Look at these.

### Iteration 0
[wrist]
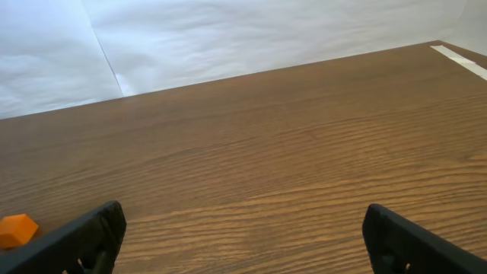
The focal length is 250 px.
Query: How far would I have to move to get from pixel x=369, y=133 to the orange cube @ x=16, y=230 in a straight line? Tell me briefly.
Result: Approximately 47.5 cm.
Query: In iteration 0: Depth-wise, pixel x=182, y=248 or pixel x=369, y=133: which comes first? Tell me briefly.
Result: Pixel x=182, y=248.
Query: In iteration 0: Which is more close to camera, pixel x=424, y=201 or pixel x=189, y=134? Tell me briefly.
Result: Pixel x=424, y=201, by the look of it.

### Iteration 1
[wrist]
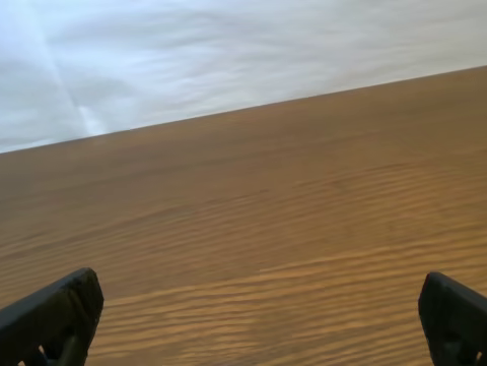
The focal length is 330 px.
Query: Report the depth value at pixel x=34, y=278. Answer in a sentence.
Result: The depth is 34.6 cm.
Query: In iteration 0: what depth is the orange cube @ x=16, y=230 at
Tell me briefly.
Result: Depth: 29.0 cm.
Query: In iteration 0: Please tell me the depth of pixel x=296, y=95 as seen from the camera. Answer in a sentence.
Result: I'd estimate 50.0 cm.
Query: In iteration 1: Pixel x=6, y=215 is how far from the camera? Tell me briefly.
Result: Roughly 45.1 cm from the viewpoint.
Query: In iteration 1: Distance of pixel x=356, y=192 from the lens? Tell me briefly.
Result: About 37.3 cm from the camera.
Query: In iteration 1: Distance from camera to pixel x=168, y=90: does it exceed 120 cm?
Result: no
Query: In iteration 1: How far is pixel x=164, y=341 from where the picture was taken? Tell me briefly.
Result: Approximately 26.3 cm.
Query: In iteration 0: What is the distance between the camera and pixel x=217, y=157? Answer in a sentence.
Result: It's 37.6 cm away.
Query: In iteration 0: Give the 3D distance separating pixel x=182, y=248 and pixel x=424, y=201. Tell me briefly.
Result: roughly 26.5 cm
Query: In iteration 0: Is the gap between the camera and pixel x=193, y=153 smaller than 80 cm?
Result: yes
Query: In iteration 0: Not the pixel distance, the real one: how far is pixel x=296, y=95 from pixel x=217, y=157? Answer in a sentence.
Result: It comes to 22.5 cm.
